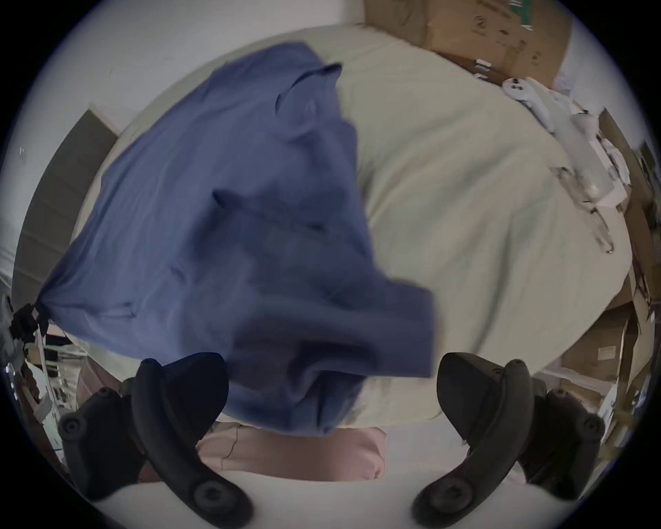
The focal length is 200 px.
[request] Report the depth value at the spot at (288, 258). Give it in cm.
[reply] 11.9 cm
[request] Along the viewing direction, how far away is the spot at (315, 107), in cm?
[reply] 14.4 cm
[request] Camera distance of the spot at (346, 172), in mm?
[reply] 127 mm
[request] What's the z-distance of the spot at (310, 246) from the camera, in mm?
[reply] 120 mm
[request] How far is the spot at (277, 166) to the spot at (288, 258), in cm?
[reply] 7.5 cm
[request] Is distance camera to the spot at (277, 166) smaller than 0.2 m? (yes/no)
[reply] yes
